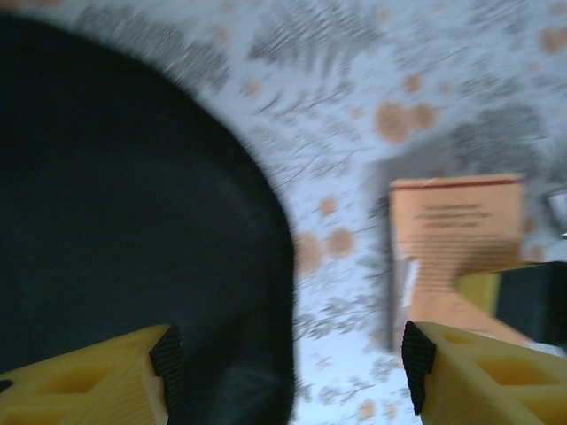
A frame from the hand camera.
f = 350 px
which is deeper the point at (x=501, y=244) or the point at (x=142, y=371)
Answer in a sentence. The point at (x=501, y=244) is more distant.
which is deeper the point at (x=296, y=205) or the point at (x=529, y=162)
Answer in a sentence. The point at (x=529, y=162) is more distant.
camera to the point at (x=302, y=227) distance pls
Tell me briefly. Around 12.9 inches.
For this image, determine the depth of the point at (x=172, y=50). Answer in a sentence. The depth is 12.0 inches.
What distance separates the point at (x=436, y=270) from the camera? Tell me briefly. 12.1 inches, roughly.
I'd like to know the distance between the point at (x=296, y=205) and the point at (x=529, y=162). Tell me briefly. About 12.3 inches apart.
